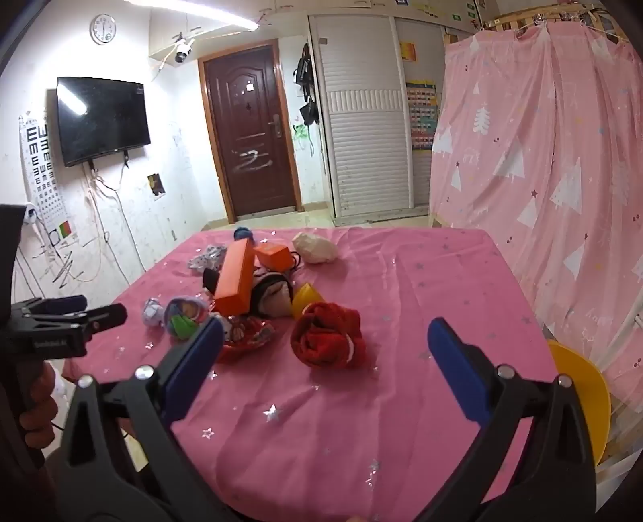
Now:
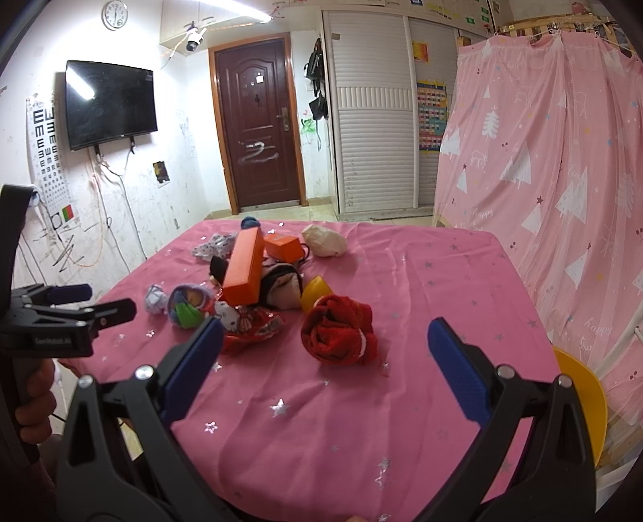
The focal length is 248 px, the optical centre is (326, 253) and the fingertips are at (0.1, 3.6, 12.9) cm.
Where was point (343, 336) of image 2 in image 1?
[331, 342]
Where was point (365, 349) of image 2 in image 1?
[353, 354]
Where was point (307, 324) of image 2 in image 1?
[296, 331]
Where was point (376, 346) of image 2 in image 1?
[364, 350]
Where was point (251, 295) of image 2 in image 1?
[243, 305]
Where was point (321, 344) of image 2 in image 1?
[310, 350]
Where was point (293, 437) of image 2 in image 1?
[287, 441]
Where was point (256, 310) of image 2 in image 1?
[248, 319]
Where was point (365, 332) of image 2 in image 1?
[353, 337]
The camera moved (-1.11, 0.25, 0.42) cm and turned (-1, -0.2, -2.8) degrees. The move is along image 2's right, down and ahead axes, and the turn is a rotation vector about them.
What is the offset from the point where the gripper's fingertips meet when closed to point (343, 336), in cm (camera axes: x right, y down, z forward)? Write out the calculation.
In image 1: (331, 342)
Lens distortion: too large to triangulate
Estimated depth ~ 16.8 cm
Right of the camera ~ 1.2 cm
Down from the camera ~ 5.9 cm
From the fingertips = (right, down, depth) - fingertips = (1.2, 5.9, 16.8) - (0.1, 3.6, 12.9) = (1.1, 2.3, 3.9) cm
Is that point where the fingertips would close? no
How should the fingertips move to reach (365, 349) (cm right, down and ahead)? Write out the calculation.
In image 1: (353, 354)
Lens distortion: small
With the camera's turn undone = (353, 354) rotated by (1, 0.2, 2.8) degrees = (349, 350)
Disparity in x = 349 - 365 = -16 px
Pixels from centre = 349 - 326 = 23 px
Depth = (focal length * move right - pixels from centre * move ahead) / disparity = (248 * (-1.11) - 23 * 0.42) / (-16) = (-275.28 - 9.66) / (-16) = -284.94 / (-16) = 17.8 cm
Right of the camera ~ 3.0 cm
Down from the camera ~ 7.4 cm
From the fingertips = (right, down, depth) - fingertips = (3.0, 7.4, 17.8) - (0.1, 3.6, 12.9) = (2.9, 3.8, 4.9) cm
Is that point where the fingertips would close? no
